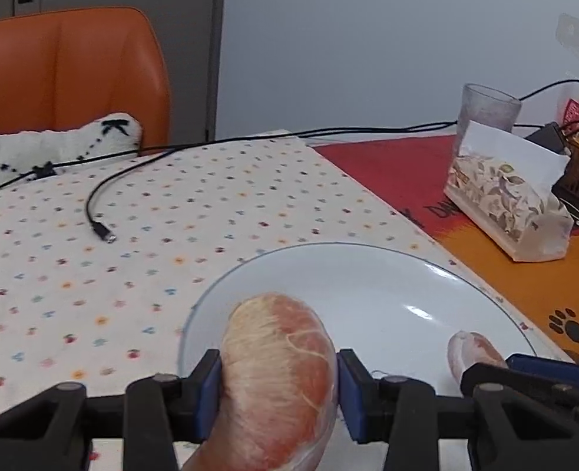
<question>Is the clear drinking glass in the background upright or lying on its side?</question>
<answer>The clear glass is standing upright.</answer>
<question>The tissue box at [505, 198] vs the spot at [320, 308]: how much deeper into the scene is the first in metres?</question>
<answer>0.112</answer>
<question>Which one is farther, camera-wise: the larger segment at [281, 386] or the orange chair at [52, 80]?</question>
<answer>orange chair</answer>
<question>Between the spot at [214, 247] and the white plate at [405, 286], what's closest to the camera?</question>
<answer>white plate at [405, 286]</answer>
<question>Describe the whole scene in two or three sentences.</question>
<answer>A black gripper holds a peeled pinkish-orange fruit segment over a white plate, with a smaller piece near the plate's right side. The plate sits on a table with a white cloth covered in colourful spots, crossed by black cables. A clear glass and a paper packet stand to the right, and an orange chair is in the background.</answer>
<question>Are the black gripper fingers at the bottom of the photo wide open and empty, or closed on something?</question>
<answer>Closed on something</answer>
